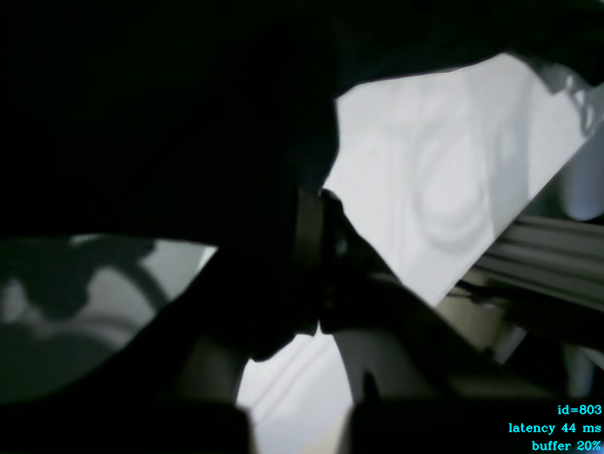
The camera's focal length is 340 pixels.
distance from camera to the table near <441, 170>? approximately 297 mm
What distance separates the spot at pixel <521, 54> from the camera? approximately 305 mm
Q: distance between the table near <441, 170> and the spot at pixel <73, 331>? approximately 291 mm
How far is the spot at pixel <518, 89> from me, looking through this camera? approximately 322 mm
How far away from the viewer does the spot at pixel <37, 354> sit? approximately 181 mm
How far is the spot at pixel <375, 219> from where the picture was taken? approximately 273 mm
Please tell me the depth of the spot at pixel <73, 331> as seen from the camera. approximately 187 mm
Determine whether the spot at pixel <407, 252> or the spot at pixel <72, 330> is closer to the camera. the spot at pixel <72, 330>
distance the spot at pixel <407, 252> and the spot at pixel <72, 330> approximately 248 mm
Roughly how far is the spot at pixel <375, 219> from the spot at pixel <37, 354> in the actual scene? approximately 234 mm
